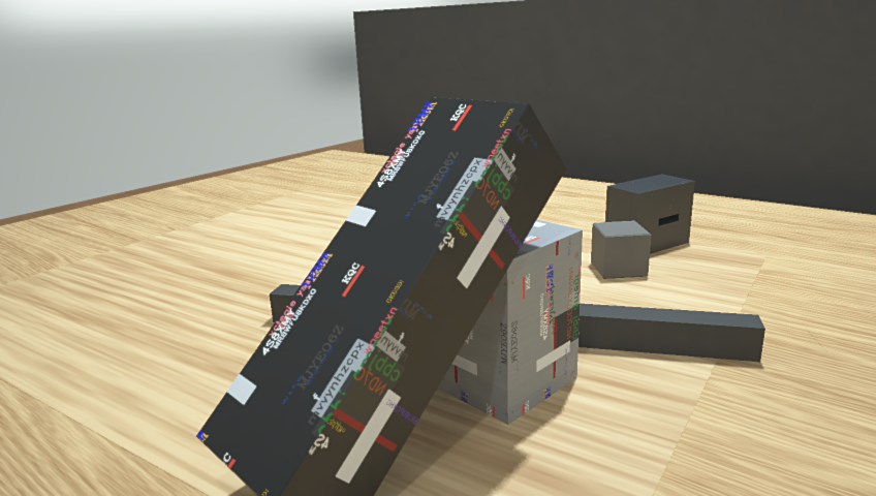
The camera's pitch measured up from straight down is 71 deg.
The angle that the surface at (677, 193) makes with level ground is 90 deg.
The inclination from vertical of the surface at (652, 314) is 90 deg.
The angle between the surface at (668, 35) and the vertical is 0 deg.
